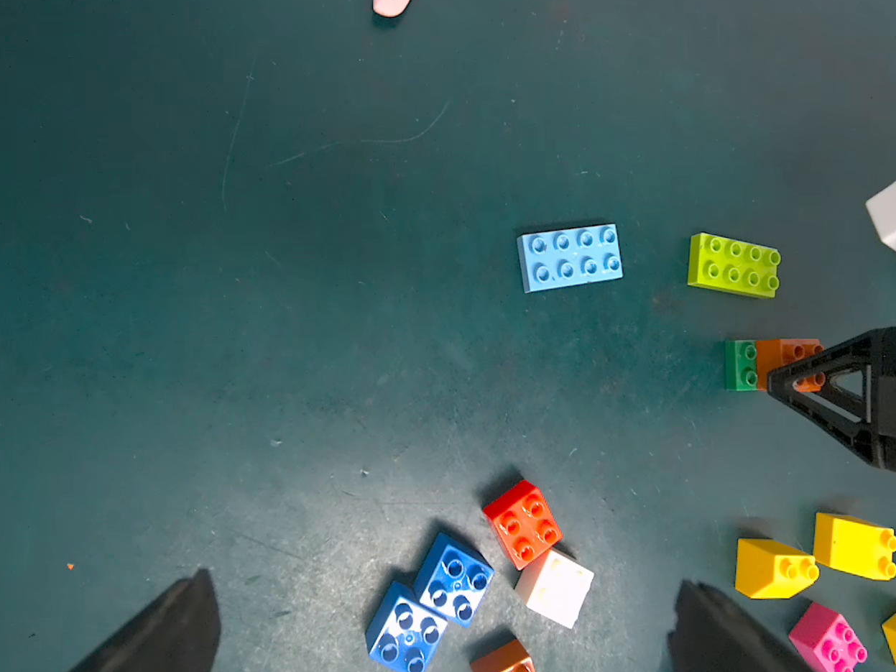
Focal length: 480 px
### Can you confirm the green brick at (728, 267) lies to the right of the end effector?
Yes

### how much do we translate the arm in the plane perpendicular to the gripper's axis to target the pink brick at (824, 641)
I need it in millimetres.
right 246; down 217

### What direction, left or right, puts the gripper in line with the light-blue brick at (565, 257)?
right

### After a 90 mm push forward along its pointing axis, is the end effector still shy of the pink brick at (824, 641)?
Yes

